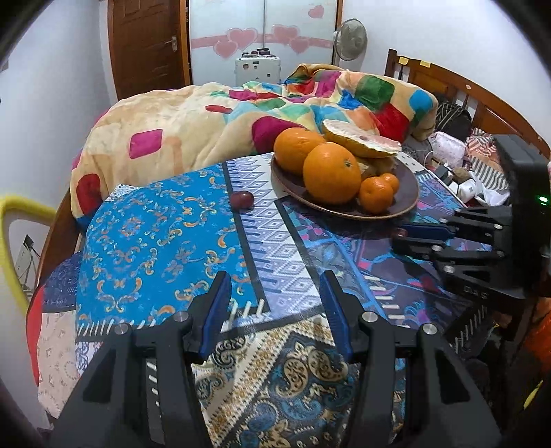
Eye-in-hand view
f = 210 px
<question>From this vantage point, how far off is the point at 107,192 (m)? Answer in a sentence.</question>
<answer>The point at 107,192 appears at a camera distance of 0.417 metres.</answer>
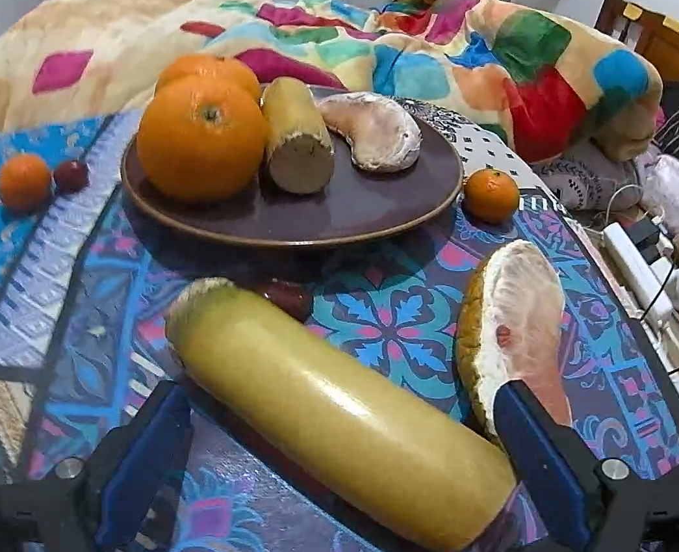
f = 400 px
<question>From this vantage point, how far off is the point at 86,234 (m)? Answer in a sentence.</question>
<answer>The point at 86,234 appears at a camera distance of 0.170 metres.</answer>
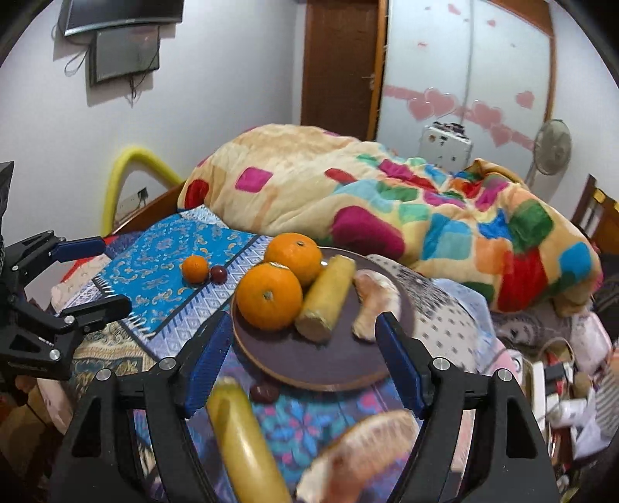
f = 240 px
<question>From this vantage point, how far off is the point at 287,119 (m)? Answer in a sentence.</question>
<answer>The point at 287,119 appears at a camera distance of 2.422 metres.</answer>
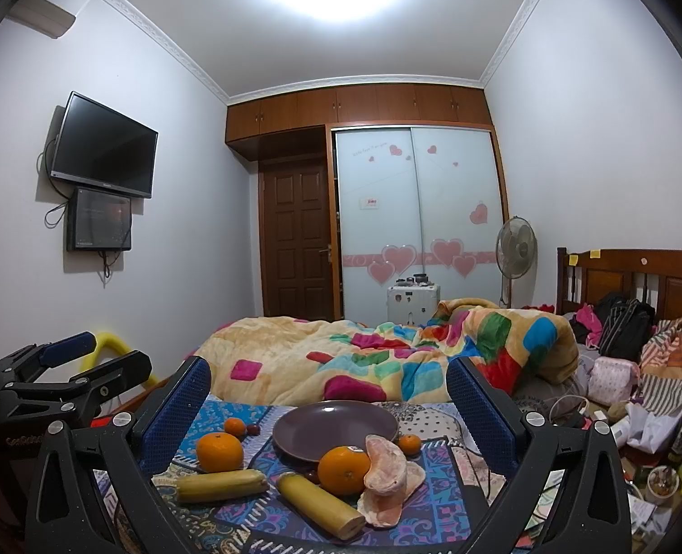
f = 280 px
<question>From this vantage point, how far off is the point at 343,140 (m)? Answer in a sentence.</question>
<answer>The point at 343,140 appears at a camera distance of 2.273 metres.</answer>
